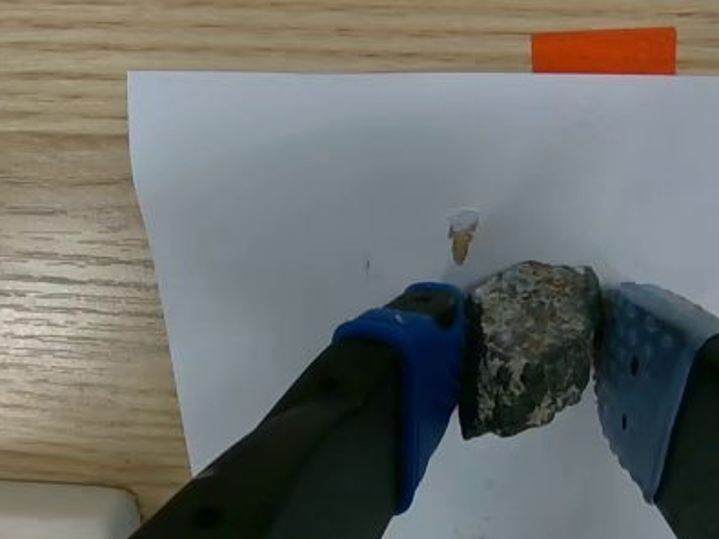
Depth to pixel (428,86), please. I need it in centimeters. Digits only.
10.4
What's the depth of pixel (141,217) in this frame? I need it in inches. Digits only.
4.8
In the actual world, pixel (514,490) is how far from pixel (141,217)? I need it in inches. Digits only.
3.2
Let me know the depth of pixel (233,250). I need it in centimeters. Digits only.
12.0
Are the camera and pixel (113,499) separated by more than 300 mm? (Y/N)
N
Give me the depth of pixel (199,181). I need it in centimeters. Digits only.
11.7
